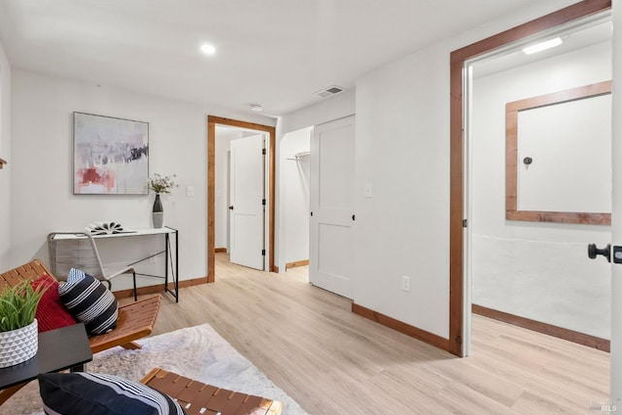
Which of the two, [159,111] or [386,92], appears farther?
[159,111]

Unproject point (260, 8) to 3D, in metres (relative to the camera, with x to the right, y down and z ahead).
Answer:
(-0.31, -1.24, 1.94)

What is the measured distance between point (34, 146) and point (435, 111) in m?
3.63

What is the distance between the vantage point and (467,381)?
6.24ft

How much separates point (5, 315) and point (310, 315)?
225cm

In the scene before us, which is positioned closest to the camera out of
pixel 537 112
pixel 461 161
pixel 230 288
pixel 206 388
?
pixel 206 388

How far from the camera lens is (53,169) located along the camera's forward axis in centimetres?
306

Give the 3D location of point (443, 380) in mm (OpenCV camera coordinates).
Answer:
(817, 1064, 1913)

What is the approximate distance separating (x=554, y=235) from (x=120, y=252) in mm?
4240

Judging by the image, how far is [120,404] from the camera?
1.96 ft

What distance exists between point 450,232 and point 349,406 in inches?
53.1

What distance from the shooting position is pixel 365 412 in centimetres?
163

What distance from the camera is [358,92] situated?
3049 millimetres

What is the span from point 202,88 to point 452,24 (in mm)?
2459

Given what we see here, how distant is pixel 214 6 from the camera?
6.29ft

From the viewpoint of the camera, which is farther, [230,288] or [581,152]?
[230,288]

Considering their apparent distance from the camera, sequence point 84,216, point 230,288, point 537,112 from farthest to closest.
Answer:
point 230,288
point 84,216
point 537,112

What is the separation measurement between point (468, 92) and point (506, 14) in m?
0.49

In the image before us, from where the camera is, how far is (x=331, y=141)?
372 centimetres

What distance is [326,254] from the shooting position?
3.87 meters

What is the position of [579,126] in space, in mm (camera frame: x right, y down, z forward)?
(2147, -645, 2485)

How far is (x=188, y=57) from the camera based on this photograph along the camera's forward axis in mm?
2592
